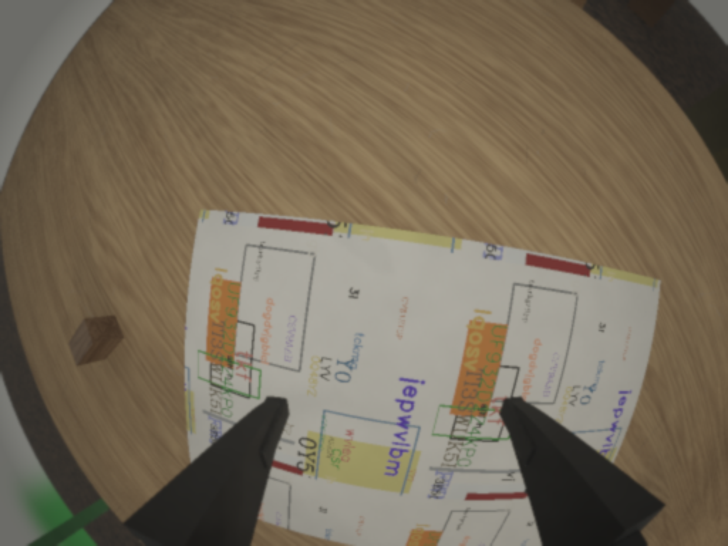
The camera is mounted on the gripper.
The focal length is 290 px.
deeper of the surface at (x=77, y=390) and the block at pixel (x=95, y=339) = surface at (x=77, y=390)
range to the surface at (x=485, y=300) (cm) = 13.6
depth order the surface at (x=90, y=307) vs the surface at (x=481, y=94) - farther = surface at (x=90, y=307)
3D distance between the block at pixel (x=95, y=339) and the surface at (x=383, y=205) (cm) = 21.1
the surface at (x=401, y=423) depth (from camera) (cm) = 14.0
